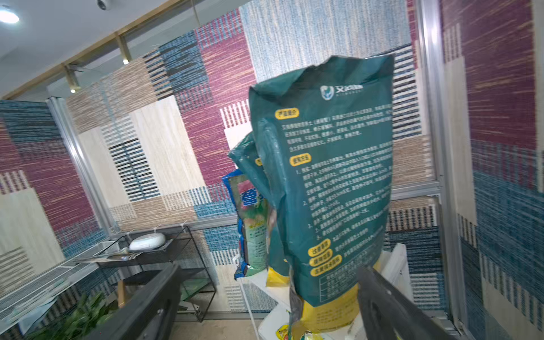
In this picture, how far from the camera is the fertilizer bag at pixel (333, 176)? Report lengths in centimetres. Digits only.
22.3
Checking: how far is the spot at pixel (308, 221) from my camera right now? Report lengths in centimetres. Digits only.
20.0
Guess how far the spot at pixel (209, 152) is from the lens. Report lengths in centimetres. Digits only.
64.7
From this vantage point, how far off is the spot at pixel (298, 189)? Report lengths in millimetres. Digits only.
196
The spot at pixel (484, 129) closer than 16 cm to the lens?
no
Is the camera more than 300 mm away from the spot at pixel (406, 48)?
yes
